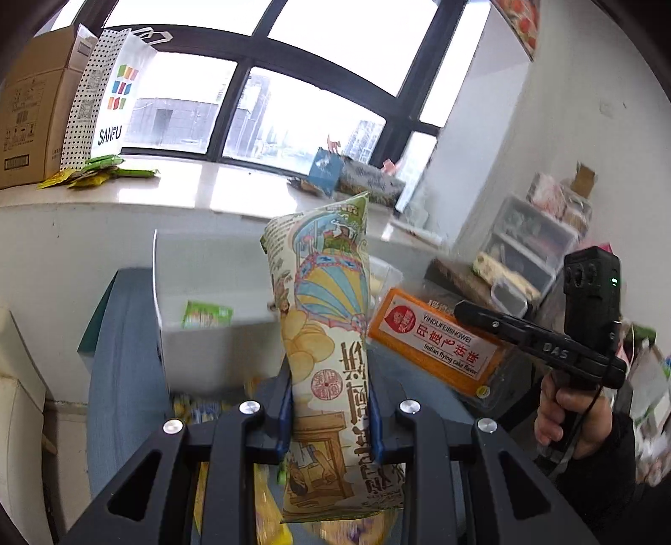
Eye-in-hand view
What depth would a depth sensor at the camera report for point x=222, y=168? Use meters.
0.761m
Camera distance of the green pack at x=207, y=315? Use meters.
0.359m
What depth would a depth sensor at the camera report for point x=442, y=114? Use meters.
0.939m
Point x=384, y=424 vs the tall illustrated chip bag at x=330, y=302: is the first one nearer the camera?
yep
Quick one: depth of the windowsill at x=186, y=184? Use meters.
0.511m
